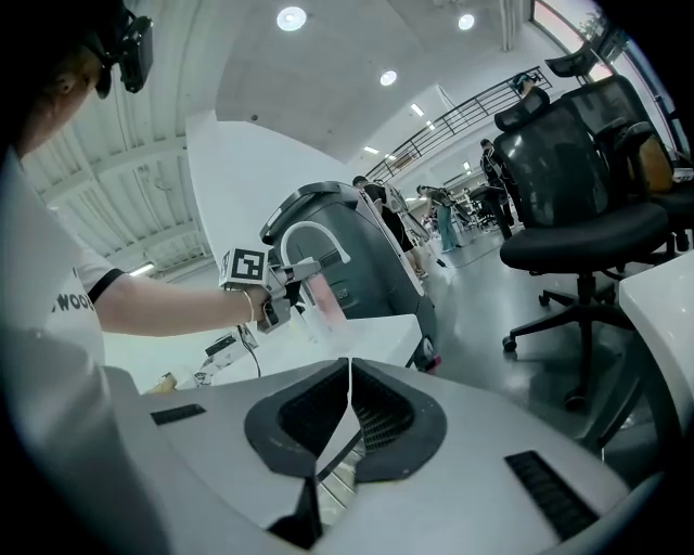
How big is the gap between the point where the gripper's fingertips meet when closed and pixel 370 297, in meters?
0.590

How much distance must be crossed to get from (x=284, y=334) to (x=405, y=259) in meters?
0.824

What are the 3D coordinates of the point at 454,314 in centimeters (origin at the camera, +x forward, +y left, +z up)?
(106.3, -76.4, -27.2)

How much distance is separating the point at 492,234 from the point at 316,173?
3390 millimetres

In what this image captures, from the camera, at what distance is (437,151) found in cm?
385.9

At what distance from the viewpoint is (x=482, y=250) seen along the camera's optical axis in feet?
6.646

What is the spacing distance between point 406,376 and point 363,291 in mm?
611

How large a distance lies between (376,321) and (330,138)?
6.258m

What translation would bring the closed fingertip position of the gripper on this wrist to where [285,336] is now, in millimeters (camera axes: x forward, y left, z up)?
(638, 307, -235)

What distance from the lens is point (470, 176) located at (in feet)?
12.420

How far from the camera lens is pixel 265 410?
5.0cm

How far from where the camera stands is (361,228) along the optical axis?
709 mm

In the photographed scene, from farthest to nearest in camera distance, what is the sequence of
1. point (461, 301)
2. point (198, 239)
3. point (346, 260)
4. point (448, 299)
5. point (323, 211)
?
point (198, 239)
point (448, 299)
point (461, 301)
point (323, 211)
point (346, 260)

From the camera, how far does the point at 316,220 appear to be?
67.9cm

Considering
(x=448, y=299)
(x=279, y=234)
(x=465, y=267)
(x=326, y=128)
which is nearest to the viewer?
(x=279, y=234)

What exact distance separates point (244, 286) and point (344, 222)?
517mm

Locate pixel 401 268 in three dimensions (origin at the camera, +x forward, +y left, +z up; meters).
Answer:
(0.873, -0.283, 0.052)

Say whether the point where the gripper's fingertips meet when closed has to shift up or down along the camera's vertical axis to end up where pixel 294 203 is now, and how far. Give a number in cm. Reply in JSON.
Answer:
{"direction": "up", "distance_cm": 37.0}

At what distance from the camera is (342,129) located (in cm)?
422.3

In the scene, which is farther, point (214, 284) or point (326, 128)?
point (326, 128)

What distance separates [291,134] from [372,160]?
2901mm

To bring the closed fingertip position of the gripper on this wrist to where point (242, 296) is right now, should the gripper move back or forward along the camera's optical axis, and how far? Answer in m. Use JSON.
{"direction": "forward", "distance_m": 0.135}

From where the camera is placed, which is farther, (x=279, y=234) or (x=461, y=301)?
(x=461, y=301)

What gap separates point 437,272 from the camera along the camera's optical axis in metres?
2.124

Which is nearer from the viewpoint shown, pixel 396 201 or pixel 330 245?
pixel 330 245

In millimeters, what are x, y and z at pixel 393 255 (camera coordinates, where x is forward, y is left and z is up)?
(849, -228, 120)

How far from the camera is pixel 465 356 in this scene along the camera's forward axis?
0.678m
